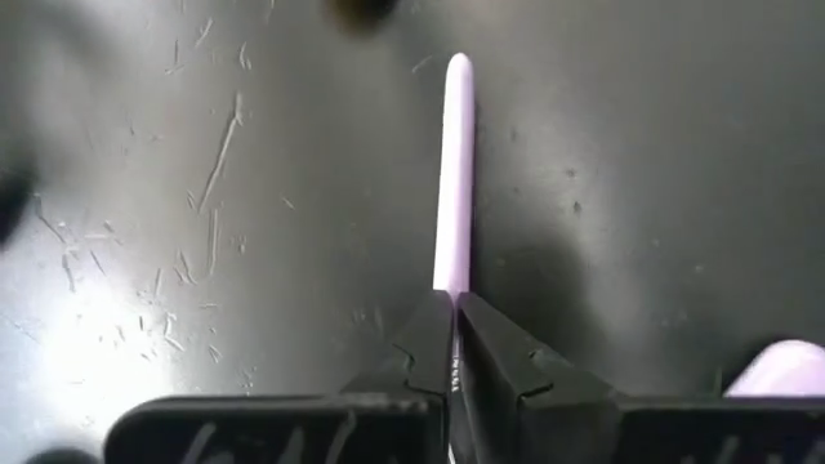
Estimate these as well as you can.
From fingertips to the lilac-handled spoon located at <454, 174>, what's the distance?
40 millimeters

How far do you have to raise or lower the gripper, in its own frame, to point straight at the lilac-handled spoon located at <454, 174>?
up: 30 millimeters

